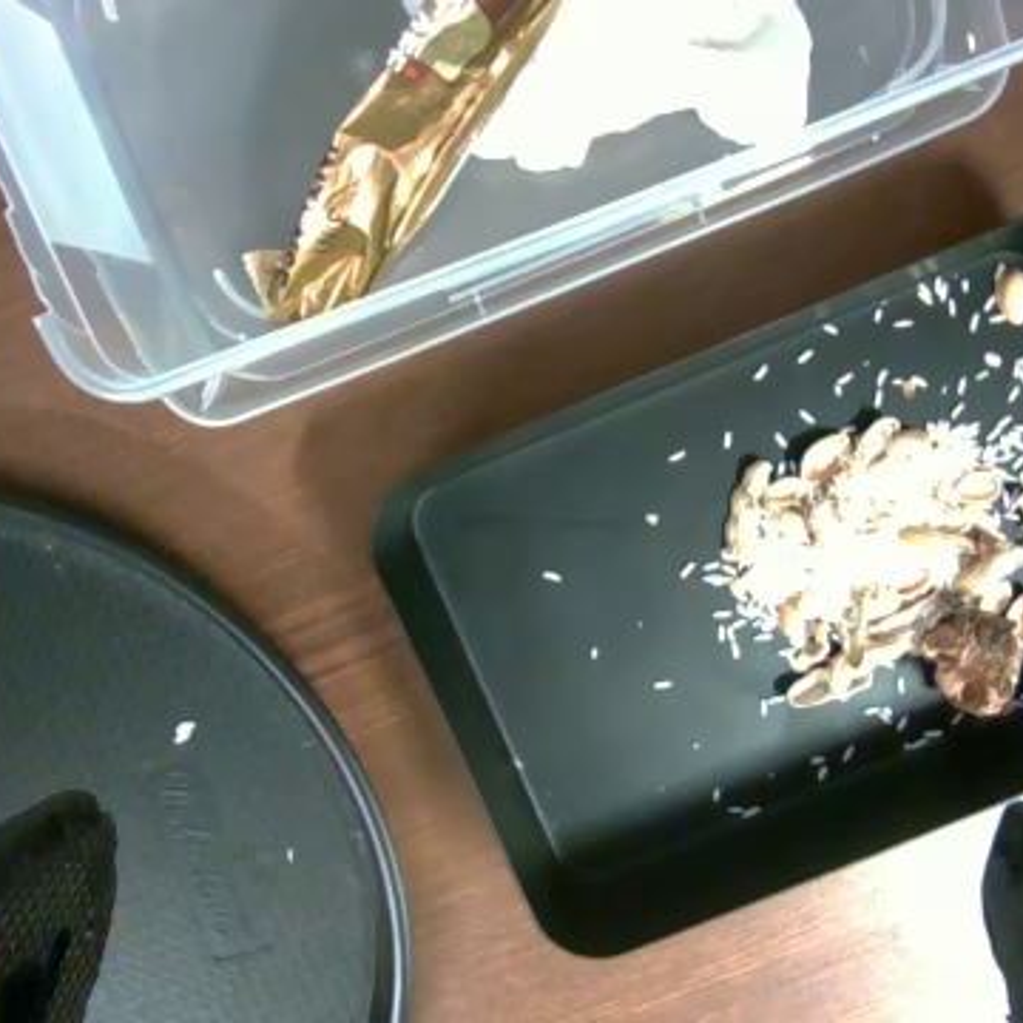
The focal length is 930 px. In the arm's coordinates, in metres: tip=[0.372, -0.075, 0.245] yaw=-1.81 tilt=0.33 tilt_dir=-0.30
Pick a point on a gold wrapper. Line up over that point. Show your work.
Gold wrapper: at (427, 103)
Going straight down, the gripper lands at: (532, 533)
Offset right in the image ≈ -0.034 m
Offset up in the image ≈ 0.138 m
Image right, in the arm's axes = (cos(yaw), sin(yaw)) = (cos(-1.81), sin(-1.81)) = (-0.237, -0.972)
Image up, in the arm's axes = (-sin(yaw), cos(yaw)) = (0.972, -0.237)
Move = offset right × image right + offset up × image up = -0.034 × (-0.237, -0.972) + 0.138 × (0.972, -0.237) = (0.142, 0.000) m
Goal = tip + move = (0.372, -0.075) + (0.142, 0.000) = (0.514, -0.075) m
Length of the move = √(0.142² + 0.000²) = 0.142 m
Already lined up (within 0.02 m)? 0.142 ≥ 0.02, so no
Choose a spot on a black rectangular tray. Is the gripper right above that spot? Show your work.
Black rectangular tray: at (629, 765)
Going straight down, the gripper lands at: (532, 533)
Offset right in the image ≈ 0.039 m
Offset up in the image ≈ -0.090 m
Image right, in the arm's axes = (cos(yaw), sin(yaw)) = (cos(-1.81), sin(-1.81)) = (-0.237, -0.972)
Image up, in the arm's axes = (-sin(yaw), cos(yaw)) = (0.972, -0.237)
Move = offset right × image right + offset up × image up = 0.039 × (-0.237, -0.972) + (-0.090) × (0.972, -0.237) = (-0.097, -0.017) m
Goal = tip + move = (0.372, -0.075) + (-0.097, -0.017) = (0.275, -0.092) m
Length of the move = √((-0.097)² + (-0.017)²) = 0.098 m
Lined up (within 0.02 m)? 0.098 ≥ 0.02, so no
